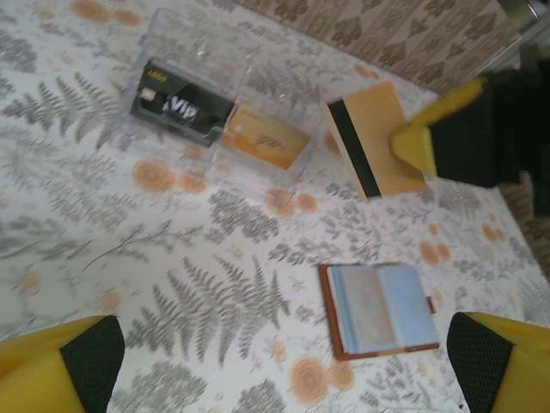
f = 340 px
- Which sideways direction, left or right, would not bring the gripper nearer to the striped orange card at (371, 142) as the camera sees it?
- left
- If the striped orange card at (371, 142) gets towed away from the middle of the image, which side goes first, right or left?
- right
- For the dark card at (180, 107) to stay on its side of the gripper but get farther away, must it move right or left in the camera's view?
- left
